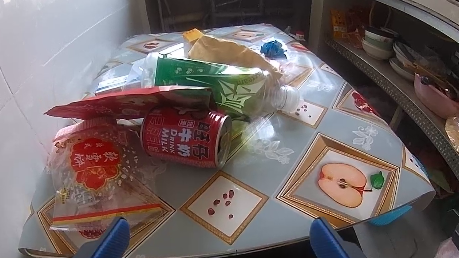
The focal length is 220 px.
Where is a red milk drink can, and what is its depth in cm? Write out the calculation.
Pixel: (186, 135)
Endpoints: (183, 164), (187, 110)
Span in pixels = √((187 - 183)² + (164 - 110)²) = 54 px
Actual span ≈ 5.8 cm
Distance from the camera = focal length × actual span / span in pixels = 220 × 5.8 / 54 = 23.6 cm
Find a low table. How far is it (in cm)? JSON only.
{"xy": [308, 146], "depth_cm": 28.1}
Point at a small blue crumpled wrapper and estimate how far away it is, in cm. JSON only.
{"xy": [273, 48], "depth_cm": 45.4}
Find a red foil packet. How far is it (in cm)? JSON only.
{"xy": [130, 103], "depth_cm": 23.3}
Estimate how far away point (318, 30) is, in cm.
100.2
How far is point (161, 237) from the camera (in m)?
0.21
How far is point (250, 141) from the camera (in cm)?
29.6
